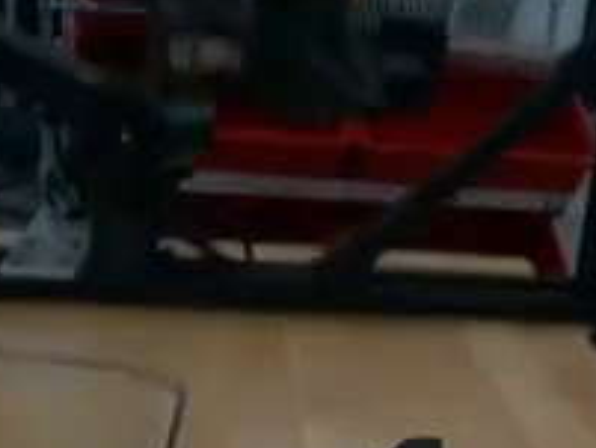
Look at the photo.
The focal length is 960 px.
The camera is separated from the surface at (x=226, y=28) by 56.7 cm.
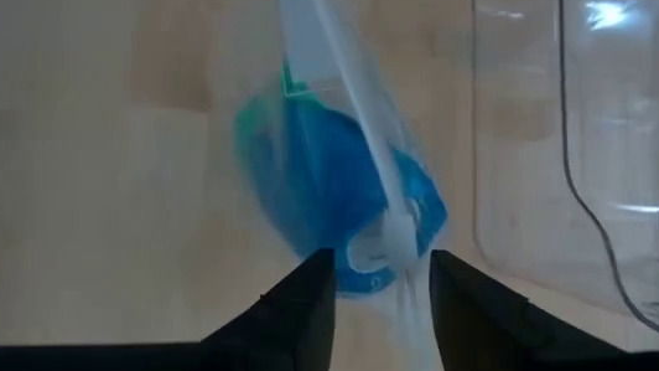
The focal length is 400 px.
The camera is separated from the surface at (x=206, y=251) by 21.6 cm.
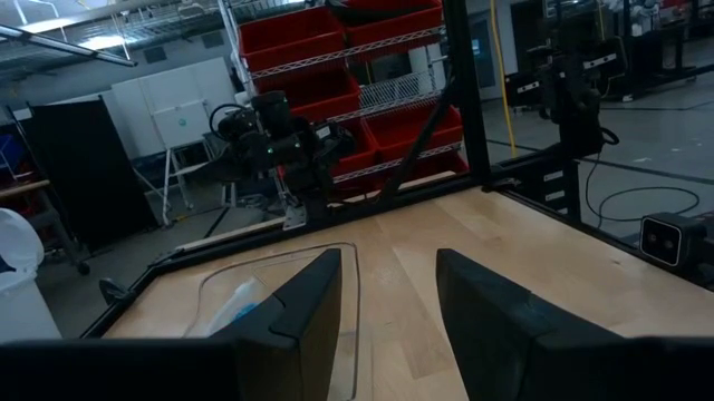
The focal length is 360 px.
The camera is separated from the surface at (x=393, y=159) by 233.9 cm.
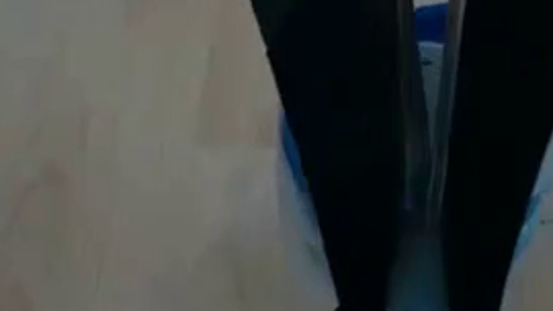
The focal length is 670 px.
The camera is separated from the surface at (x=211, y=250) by 24.1 cm.
